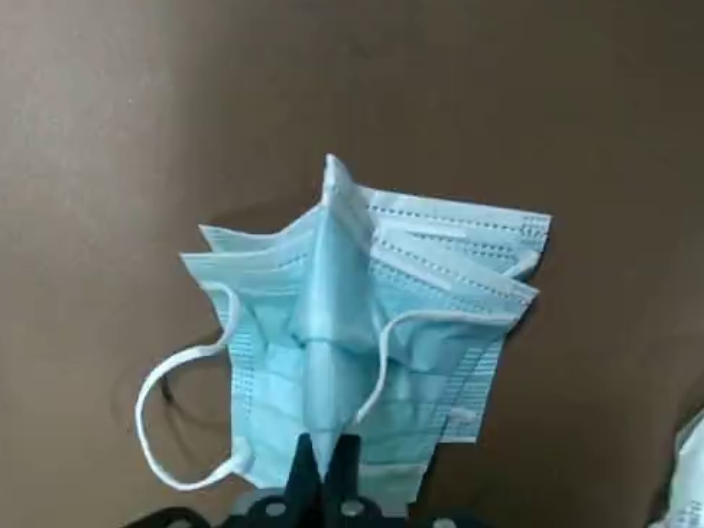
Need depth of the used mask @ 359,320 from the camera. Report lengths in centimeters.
I'd say 16.8 cm.
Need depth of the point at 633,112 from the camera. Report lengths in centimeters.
I'd say 16.3 cm.
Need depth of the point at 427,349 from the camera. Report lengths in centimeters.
I'd say 18.3 cm.
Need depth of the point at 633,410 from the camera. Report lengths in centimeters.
I'd say 20.1 cm.
